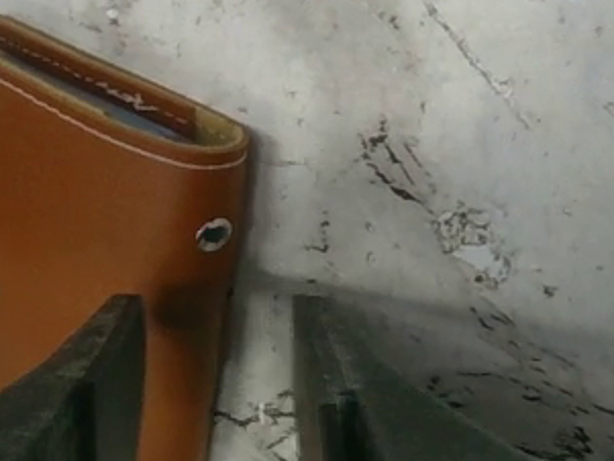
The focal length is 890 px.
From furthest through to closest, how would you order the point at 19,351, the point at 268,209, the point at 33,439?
the point at 19,351 > the point at 268,209 > the point at 33,439

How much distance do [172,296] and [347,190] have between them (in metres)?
0.036

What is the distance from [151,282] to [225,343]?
0.086ft

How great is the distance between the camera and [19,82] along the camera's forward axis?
0.151m

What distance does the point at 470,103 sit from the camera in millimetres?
123

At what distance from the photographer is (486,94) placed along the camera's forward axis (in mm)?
121

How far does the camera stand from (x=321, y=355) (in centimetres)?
12.3

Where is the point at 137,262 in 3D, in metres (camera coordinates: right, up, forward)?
(-0.029, -0.005, 0.151)

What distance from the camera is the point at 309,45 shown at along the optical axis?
5.32 inches

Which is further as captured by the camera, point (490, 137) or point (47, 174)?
point (47, 174)

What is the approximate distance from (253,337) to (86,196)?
41mm

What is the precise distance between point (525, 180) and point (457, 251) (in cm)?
1.6

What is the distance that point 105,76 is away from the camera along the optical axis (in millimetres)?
158

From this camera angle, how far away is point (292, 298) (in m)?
0.157

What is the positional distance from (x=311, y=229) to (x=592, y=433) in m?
0.053

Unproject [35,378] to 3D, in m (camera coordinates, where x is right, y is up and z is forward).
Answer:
(-0.032, -0.018, 0.104)

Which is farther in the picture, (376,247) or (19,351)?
(19,351)

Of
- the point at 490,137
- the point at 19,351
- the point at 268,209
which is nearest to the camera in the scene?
the point at 490,137

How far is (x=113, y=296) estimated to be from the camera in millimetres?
145

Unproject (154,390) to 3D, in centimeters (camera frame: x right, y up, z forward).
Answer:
(-2.9, -3.0, 16.5)

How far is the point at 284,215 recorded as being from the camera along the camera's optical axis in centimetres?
15.0

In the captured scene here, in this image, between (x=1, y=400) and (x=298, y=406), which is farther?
(x=298, y=406)

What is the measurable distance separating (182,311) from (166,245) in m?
0.014
